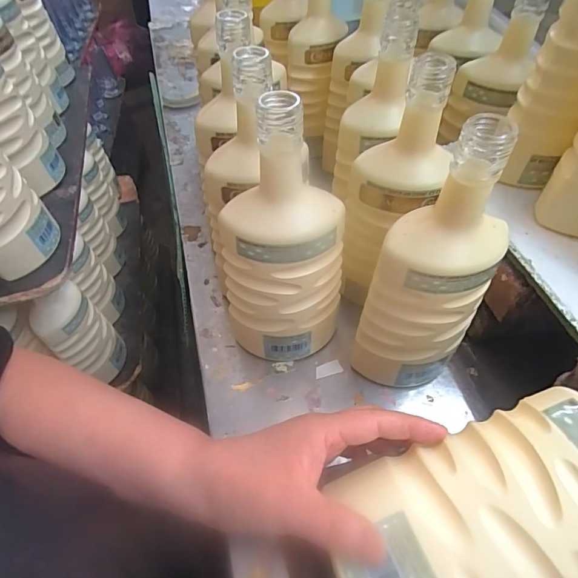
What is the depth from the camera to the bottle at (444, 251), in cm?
32.5
